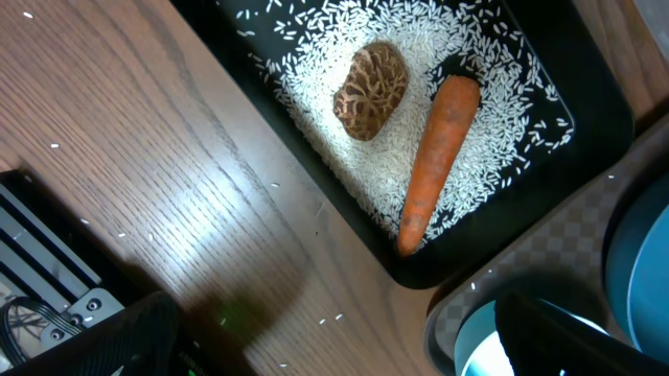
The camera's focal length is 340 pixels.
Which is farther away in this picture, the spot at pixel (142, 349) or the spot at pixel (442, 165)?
The spot at pixel (442, 165), I'd say.
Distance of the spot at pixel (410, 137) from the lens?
It's 24.7 cm away.
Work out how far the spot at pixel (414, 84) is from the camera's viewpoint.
About 24.0 cm from the camera.
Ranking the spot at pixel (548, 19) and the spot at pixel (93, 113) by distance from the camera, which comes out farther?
It would be the spot at pixel (93, 113).
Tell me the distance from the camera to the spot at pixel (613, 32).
Roughly 23.9 cm from the viewpoint.
